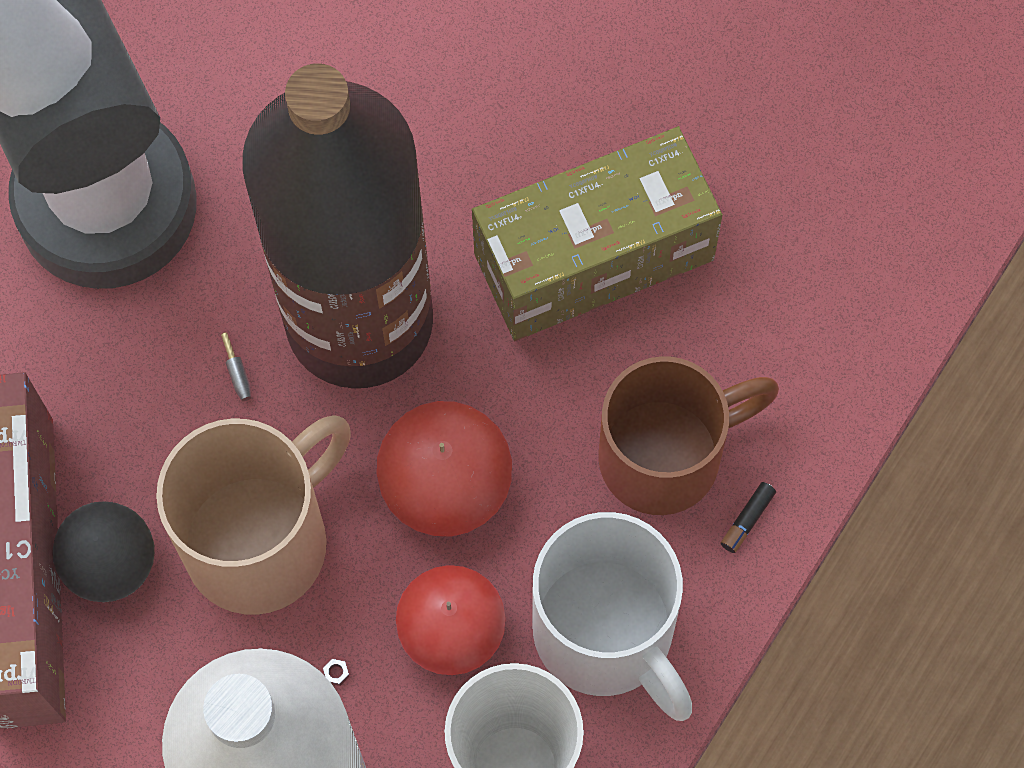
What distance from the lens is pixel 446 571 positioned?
1.393m

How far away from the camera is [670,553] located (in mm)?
1343

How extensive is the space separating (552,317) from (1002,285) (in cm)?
89.0

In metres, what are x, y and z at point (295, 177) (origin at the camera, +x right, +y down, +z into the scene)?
(-0.106, -0.101, 1.234)

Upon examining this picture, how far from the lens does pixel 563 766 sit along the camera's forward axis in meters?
1.347

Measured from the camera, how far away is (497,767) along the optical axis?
1401 mm

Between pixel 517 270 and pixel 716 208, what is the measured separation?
0.119 meters

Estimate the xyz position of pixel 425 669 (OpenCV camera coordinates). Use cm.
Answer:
(-4.9, 16.1, 142.4)

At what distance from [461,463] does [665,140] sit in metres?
0.225

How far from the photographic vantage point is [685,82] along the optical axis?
154.0 centimetres

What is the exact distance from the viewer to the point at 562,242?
1.428 m

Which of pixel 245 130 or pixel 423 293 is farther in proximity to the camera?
pixel 245 130

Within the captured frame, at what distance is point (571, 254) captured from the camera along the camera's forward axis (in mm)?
1426

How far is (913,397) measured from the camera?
1.473 m

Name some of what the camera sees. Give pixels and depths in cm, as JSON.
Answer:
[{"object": "battery", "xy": [748, 517], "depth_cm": 144.0}, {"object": "ball", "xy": [103, 551], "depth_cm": 139.0}]

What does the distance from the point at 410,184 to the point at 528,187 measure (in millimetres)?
183

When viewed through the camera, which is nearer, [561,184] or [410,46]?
[561,184]
